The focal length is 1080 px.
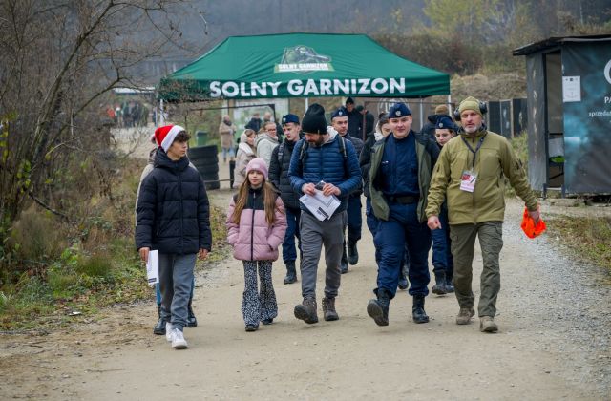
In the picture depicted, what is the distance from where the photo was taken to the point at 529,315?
375 inches

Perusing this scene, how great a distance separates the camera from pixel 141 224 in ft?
28.6

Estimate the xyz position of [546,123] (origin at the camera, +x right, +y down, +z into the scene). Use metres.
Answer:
(4.31, -1.37, 19.36)

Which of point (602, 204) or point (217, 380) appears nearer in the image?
point (217, 380)

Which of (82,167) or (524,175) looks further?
(82,167)

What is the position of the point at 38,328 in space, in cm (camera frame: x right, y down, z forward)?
(-248, 120, 1008)

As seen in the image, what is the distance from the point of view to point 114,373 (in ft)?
25.9

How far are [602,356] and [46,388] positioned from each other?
3930mm

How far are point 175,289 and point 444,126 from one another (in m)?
3.50

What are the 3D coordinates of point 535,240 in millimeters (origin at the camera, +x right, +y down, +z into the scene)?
(3178, 548, 14984)

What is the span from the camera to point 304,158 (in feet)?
31.5

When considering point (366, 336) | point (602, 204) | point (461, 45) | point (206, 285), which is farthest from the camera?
point (461, 45)

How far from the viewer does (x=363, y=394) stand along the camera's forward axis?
6.92m

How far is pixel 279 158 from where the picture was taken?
11711 millimetres

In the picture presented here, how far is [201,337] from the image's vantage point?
9.29 metres

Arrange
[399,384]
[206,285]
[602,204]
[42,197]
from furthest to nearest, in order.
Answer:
[602,204]
[42,197]
[206,285]
[399,384]

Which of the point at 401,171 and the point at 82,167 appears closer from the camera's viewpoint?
the point at 401,171

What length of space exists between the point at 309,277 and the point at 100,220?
664 cm

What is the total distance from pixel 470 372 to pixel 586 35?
38.9ft

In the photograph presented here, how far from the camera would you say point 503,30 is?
63344 mm

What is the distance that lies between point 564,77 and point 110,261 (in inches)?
348

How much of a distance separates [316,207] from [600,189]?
1017 centimetres

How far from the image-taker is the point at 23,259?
12844mm
